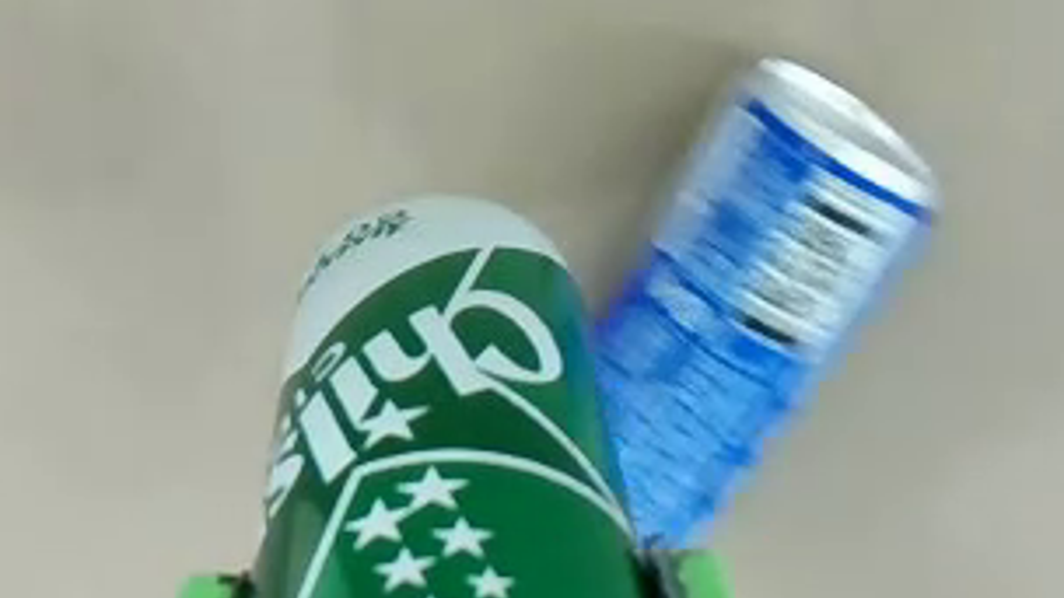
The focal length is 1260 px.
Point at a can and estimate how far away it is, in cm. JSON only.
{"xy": [799, 208], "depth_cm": 26.0}
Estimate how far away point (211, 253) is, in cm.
33.1
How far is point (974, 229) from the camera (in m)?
0.314
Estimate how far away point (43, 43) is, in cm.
30.6
